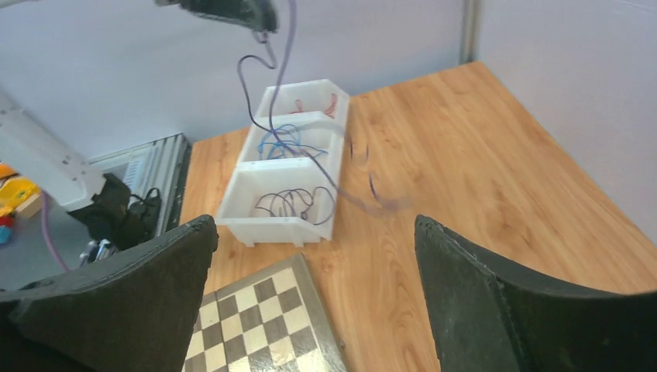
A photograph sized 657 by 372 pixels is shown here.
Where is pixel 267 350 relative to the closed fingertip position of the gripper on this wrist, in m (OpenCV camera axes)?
(-0.069, 0.200, 0.283)

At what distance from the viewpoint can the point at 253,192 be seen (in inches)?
23.91

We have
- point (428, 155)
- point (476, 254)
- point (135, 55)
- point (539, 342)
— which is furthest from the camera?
point (135, 55)

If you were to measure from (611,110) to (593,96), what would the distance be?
36mm

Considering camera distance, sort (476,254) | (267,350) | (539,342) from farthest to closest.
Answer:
(267,350)
(476,254)
(539,342)

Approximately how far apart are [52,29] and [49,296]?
31.76 inches

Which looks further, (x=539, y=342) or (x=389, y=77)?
(x=389, y=77)

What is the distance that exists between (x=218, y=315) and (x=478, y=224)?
411 mm

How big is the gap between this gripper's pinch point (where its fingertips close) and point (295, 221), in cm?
35.0

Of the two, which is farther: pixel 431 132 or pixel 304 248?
pixel 431 132

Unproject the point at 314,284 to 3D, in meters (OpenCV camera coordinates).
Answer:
(-0.016, 0.145, 0.478)

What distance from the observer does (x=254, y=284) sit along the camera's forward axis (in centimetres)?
50.0

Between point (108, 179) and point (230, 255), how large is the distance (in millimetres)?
242

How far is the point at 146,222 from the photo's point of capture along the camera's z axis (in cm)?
65.1

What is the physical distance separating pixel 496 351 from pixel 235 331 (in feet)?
1.472

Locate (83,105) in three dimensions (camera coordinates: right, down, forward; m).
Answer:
(-0.554, -0.179, 0.753)

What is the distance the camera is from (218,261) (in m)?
0.572

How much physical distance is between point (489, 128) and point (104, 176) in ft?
2.257

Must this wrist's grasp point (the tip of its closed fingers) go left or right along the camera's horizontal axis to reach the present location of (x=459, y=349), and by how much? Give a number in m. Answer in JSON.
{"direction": "right", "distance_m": 0.045}

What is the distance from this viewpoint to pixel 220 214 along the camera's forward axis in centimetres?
53.2

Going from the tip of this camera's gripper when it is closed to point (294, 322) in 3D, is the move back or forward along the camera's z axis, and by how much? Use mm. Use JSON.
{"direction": "forward", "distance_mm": 300}

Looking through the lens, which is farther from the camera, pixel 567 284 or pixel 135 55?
pixel 135 55

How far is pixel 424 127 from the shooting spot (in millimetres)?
664

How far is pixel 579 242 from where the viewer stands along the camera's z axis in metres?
0.452

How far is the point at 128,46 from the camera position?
674 mm

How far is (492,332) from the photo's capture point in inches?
3.03

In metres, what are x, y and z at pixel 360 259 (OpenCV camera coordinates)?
(0.055, 0.116, 0.514)
